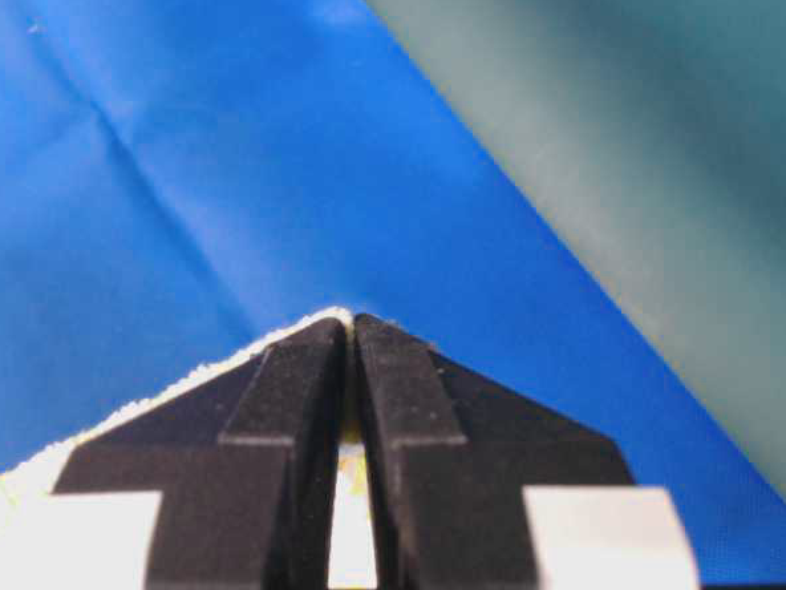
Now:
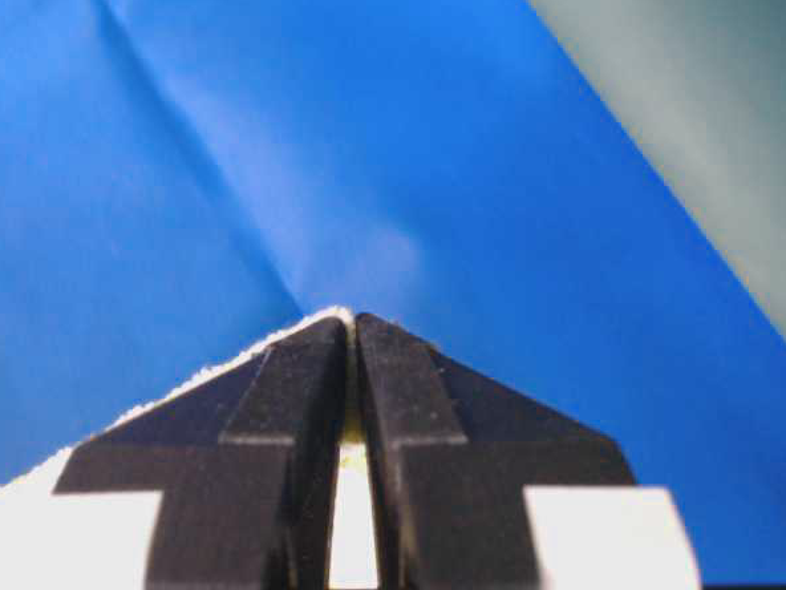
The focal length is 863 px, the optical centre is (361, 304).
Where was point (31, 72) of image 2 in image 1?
[48, 184]
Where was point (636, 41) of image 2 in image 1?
[547, 147]
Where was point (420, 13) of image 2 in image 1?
[373, 131]
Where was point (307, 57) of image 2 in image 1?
[280, 167]
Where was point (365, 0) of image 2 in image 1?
[328, 121]
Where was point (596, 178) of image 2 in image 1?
[521, 257]
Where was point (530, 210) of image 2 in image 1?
[468, 284]
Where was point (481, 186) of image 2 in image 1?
[427, 266]
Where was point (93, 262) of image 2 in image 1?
[101, 338]
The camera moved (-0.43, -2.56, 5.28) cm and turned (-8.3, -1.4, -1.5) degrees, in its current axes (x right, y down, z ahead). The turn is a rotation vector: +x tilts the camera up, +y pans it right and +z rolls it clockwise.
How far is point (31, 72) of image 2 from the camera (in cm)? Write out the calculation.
Same point in image 1: (48, 184)
Lens distortion: small
With the camera's turn undone = (48, 184) rotated by (8.3, 1.4, 1.5) degrees = (67, 46)
Disparity in x = 67 - 31 = 36 px
Pixels from centre = 67 - 361 = -294 px
Depth = (focal length × move right - pixels from centre × move ahead) / disparity = (863 × (-0.43) - (-294) × 5.28) / 36 = (-371.09 - (-1552.32)) / 36 = 1181.23 / 36 = 32.8 cm
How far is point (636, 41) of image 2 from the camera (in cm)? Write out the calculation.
Same point in image 1: (547, 147)
Lens distortion: small
With the camera's turn undone = (547, 147) rotated by (8.3, 1.4, 1.5) degrees = (583, 18)
Disparity in x = 583 - 636 = -53 px
Pixels from centre = 583 - 361 = 222 px
Depth = (focal length × move right - pixels from centre × move ahead) / disparity = (863 × (-0.43) - 222 × 5.28) / (-53) = (-371.09 - 1172.16) / (-53) = -1543.25 / (-53) = 29.1 cm
